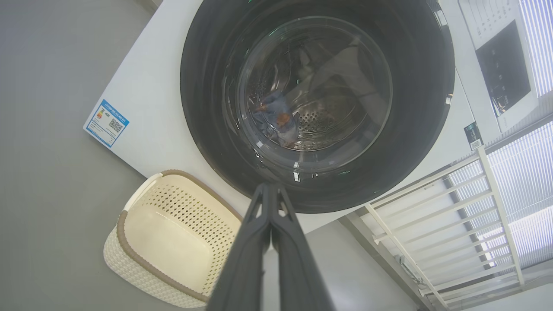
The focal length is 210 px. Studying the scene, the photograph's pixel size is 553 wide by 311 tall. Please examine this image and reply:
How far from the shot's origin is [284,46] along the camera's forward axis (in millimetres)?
396

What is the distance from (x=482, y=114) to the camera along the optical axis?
0.403 m

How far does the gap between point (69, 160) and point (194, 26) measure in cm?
40.3

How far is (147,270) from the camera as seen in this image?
0.339m

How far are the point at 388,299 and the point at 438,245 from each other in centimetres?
67.4

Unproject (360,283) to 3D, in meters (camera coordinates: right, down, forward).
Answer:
(0.516, 0.732, 1.303)

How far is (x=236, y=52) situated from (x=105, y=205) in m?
0.435

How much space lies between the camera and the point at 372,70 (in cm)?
38.6

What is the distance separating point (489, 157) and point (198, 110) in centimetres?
179.3

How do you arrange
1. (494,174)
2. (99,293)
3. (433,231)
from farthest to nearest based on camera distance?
1. (433,231)
2. (494,174)
3. (99,293)

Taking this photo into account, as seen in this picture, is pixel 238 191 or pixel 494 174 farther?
pixel 494 174

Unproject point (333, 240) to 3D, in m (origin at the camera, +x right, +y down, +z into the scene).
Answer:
(0.355, 0.476, 1.345)

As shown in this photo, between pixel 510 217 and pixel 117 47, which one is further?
pixel 510 217

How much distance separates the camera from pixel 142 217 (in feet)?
1.699

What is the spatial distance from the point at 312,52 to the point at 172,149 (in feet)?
1.225

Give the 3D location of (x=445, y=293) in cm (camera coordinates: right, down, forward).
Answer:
(160.8, 122.4, 195.6)

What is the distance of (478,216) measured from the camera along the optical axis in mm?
1494

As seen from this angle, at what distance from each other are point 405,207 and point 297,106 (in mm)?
1529

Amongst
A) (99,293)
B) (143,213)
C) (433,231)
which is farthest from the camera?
(433,231)

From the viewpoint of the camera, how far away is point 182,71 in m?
0.368

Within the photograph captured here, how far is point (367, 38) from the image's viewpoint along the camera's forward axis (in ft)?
1.148

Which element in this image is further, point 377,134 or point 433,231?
point 433,231

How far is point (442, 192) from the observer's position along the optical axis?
1493mm
